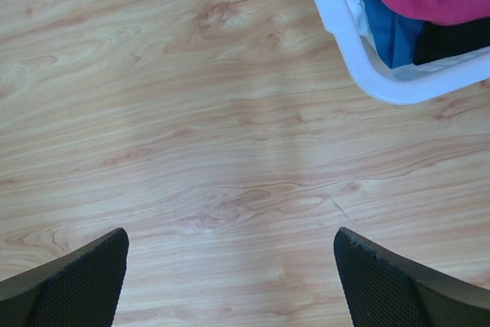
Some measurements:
Operator: Distance of the blue cloth located at column 396, row 33 from the lens? Measure in millimetres. Tell me briefly.
Robot: The camera is separated from the blue cloth located at column 396, row 33 by 253 mm.
Operator: In the photo, does the blue cloth located at column 396, row 33 appear to the left of the hand? Reply YES or NO.
Robot: NO
